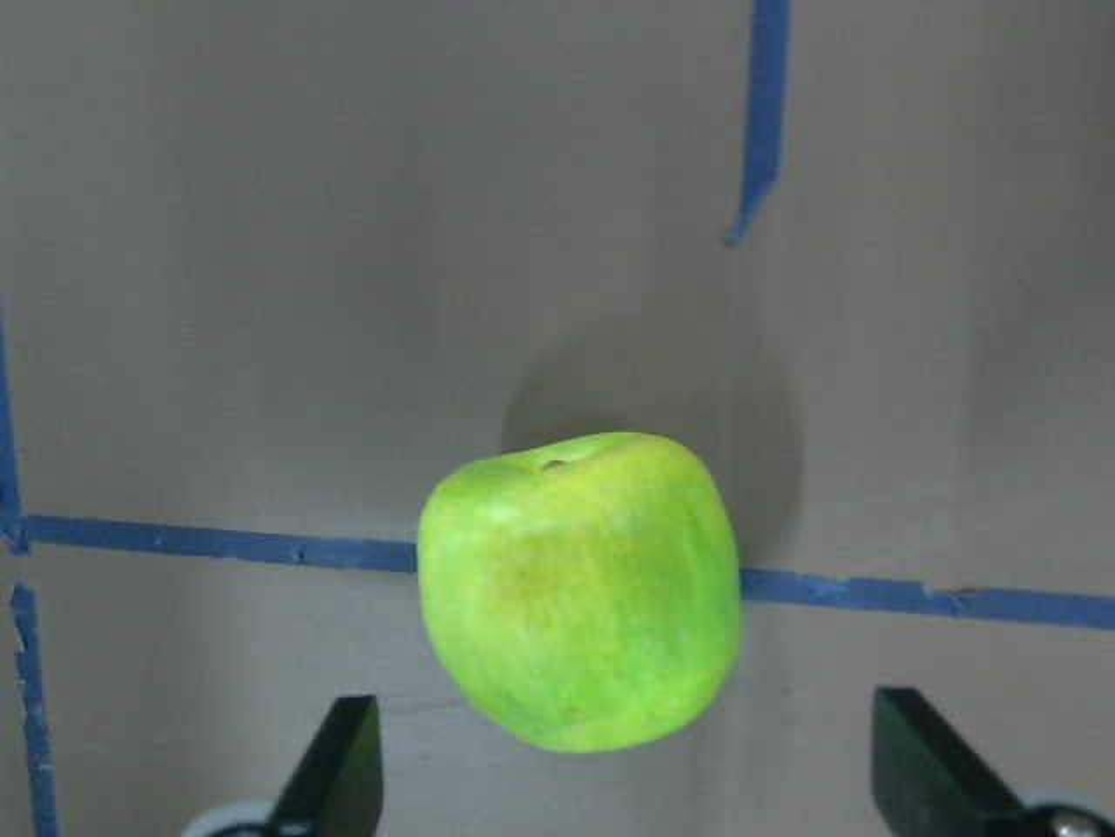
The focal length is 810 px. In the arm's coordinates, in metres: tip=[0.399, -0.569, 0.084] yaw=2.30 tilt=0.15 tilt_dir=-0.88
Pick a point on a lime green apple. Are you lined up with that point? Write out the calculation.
Lime green apple: at (577, 590)
Going straight down, the gripper lands at: (629, 655)
Gap right in the picture ≈ -0.012 m
Gap up in the picture ≈ 0.015 m
Picture right, in the arm's axes = (cos(yaw), sin(yaw)) = (cos(2.30), sin(2.30)) = (-0.666, 0.746)
Picture up, in the arm's axes = (-sin(yaw), cos(yaw)) = (-0.746, -0.666)
Move = gap right × picture right + gap up × picture up = -0.012 × (-0.666, 0.746) + 0.015 × (-0.746, -0.666) = (-0.003, -0.019) m
Target = tip + move = (0.399, -0.569) + (-0.003, -0.019) = (0.396, -0.588) m
Distance to move = √((-0.003)² + (-0.019)²) = 0.019 m
Lined up (within 0.02 m)? 0.019 < 0.02, so yes
